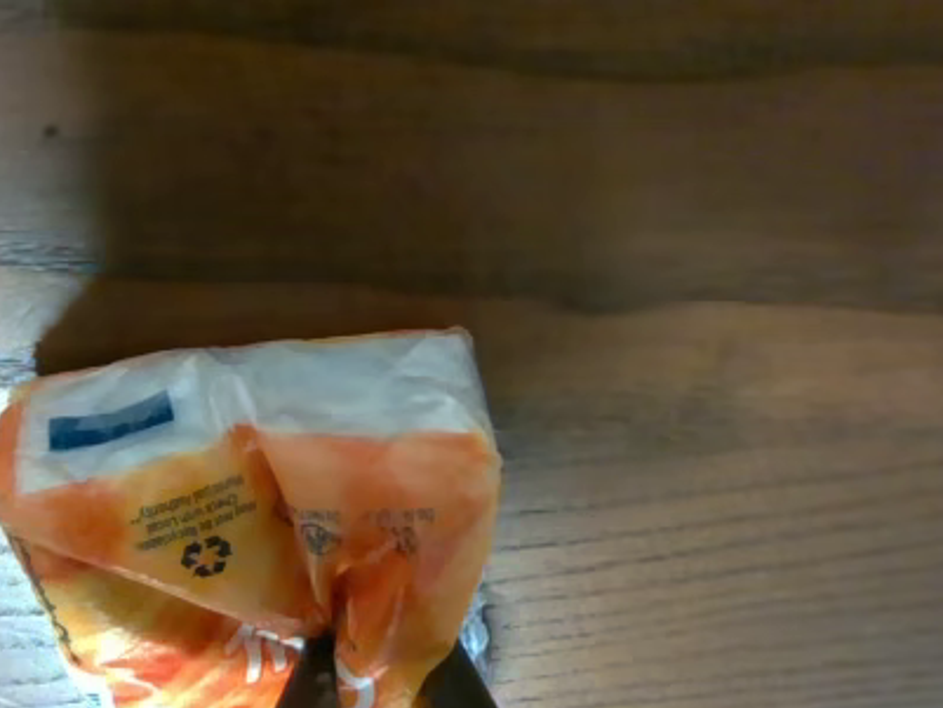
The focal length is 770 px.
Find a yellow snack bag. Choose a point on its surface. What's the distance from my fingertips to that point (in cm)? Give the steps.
Where the fingertips would meet: at (360, 700), depth ~ 9.5 cm
Yellow snack bag: at (241, 492), depth ~ 8.0 cm
Forward = object depth - fingertip depth = 8.0 - 9.5 = -1.5 cm
Right of the fingertips ~ -1.2 cm
Down from the fingertips ~ -2.7 cm
Straight-line distance = sqrt(forward**2 + right**2 + down**2) = sqrt((-1.5)**2 + (-1.2)**2 + (-2.7)**2) = 3.3 cm
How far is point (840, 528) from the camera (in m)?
0.114
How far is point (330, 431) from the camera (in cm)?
7.7
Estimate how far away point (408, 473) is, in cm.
7.7
